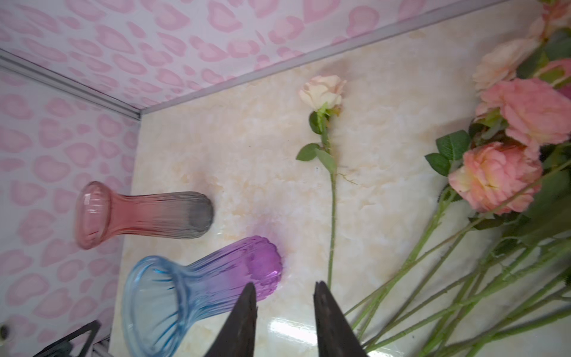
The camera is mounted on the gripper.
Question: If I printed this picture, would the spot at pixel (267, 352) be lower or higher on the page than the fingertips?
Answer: The spot at pixel (267, 352) is lower in the picture.

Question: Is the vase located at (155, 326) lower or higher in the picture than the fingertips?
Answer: The vase located at (155, 326) is lower in the picture.

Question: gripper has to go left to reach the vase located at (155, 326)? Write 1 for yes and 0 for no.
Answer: 1

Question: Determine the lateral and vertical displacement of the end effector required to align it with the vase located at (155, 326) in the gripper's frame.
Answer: The sideways and vertical offset from the gripper's axis to the vase located at (155, 326) is 14.5 cm left and 15.6 cm down.

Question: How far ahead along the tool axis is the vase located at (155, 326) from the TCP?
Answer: Depth-wise, along the approach, the vase located at (155, 326) lies in front of the fingers by 7.3 cm.

